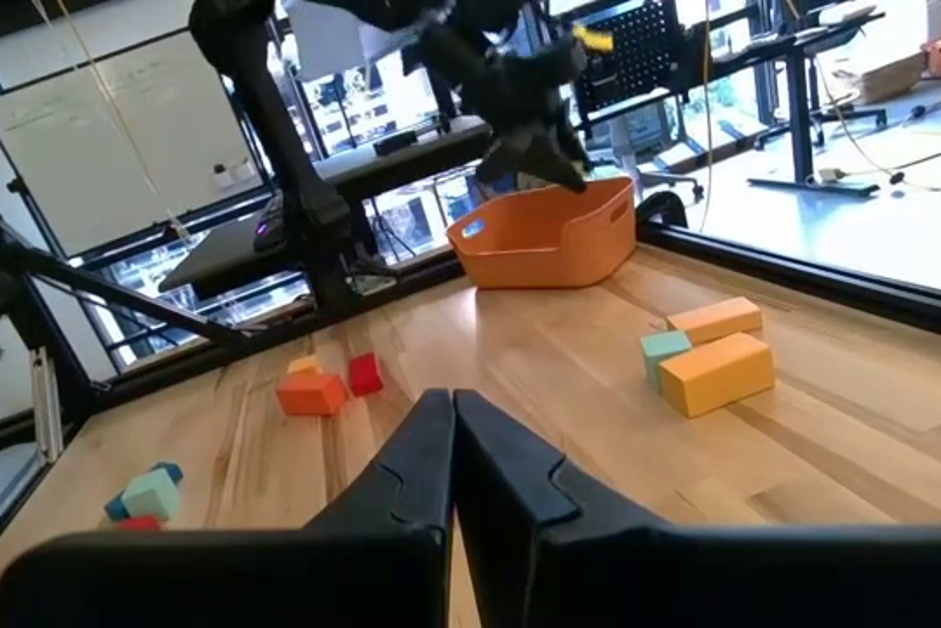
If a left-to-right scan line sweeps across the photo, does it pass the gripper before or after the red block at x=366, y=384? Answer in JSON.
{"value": "after"}

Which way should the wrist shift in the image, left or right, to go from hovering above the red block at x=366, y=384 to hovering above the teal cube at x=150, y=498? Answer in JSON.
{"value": "left"}

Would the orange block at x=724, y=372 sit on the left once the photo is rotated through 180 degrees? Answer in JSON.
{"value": "yes"}

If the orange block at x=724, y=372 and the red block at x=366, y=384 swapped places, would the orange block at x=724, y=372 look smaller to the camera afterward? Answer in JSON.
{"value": "yes"}

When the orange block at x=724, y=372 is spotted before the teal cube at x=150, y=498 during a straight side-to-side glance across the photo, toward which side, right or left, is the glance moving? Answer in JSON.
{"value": "left"}

